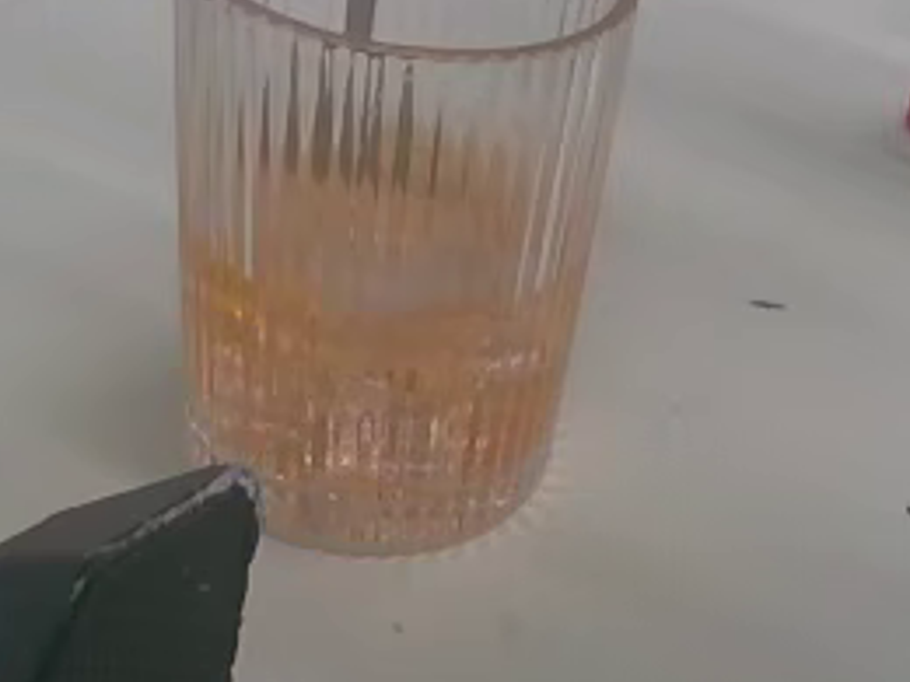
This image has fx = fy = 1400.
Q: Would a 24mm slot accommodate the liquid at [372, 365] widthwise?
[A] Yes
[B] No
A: [B]
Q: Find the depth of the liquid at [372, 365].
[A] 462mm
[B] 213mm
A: [B]
